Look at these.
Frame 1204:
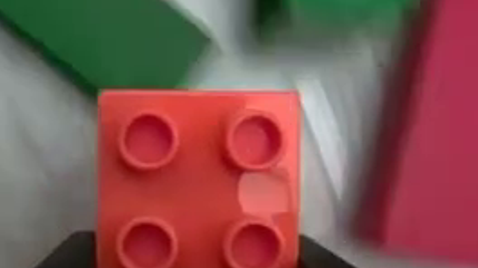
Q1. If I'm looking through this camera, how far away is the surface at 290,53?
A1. 137 mm

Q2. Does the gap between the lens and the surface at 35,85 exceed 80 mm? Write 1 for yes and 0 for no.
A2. 1

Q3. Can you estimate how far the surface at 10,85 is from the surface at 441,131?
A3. 90 mm

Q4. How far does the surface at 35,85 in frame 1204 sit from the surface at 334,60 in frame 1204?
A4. 67 mm

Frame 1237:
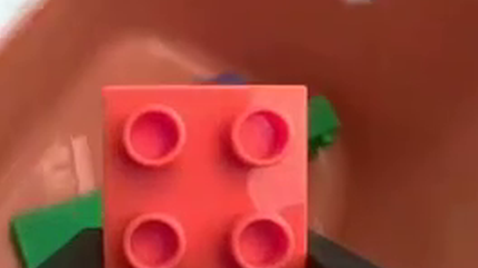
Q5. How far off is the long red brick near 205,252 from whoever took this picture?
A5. 92 mm

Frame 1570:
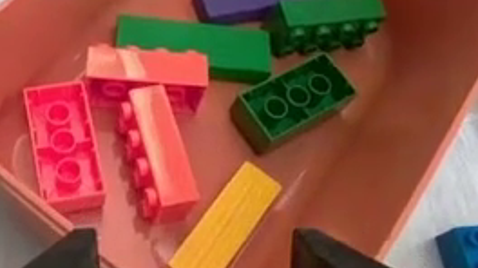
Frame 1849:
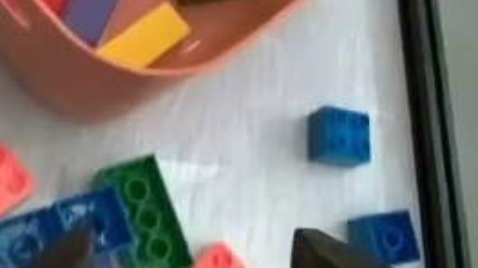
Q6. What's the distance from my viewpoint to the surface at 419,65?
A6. 434 mm

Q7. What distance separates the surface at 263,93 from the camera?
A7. 384 mm

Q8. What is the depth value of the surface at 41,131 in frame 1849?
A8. 312 mm

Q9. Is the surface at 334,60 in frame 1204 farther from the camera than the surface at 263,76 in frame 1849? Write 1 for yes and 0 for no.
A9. 0

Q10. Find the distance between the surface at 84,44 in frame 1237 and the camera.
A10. 297 mm

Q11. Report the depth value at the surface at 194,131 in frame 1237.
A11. 93 mm

